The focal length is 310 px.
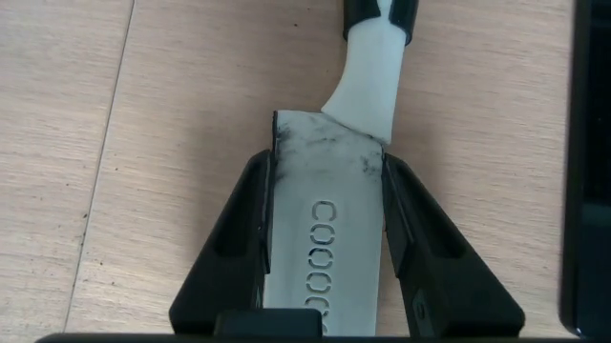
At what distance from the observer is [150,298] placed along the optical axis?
0.127 meters

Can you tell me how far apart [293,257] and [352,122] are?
0.058 metres

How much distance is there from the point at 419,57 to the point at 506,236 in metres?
0.088

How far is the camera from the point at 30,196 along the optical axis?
0.437 feet

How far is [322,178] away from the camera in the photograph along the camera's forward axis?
0.124 meters

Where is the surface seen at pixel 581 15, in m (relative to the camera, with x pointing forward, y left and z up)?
(0.146, -0.131, 0.074)

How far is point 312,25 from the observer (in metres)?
0.146

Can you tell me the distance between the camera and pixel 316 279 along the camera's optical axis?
120 mm

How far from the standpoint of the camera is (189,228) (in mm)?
132

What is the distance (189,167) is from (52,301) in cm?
7.7

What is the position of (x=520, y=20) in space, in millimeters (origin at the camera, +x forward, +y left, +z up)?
(148, -104, 73)

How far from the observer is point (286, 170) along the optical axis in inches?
4.89

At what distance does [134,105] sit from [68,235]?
6.2 cm

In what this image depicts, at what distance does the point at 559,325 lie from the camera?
128 millimetres

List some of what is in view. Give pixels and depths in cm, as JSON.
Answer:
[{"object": "knife", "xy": [325, 219], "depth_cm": 12.2}]
